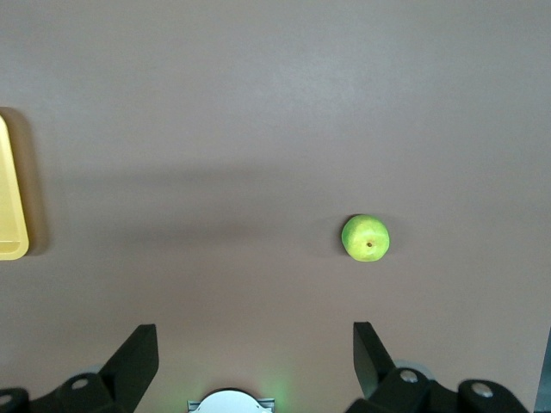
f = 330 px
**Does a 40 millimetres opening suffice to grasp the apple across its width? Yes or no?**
No

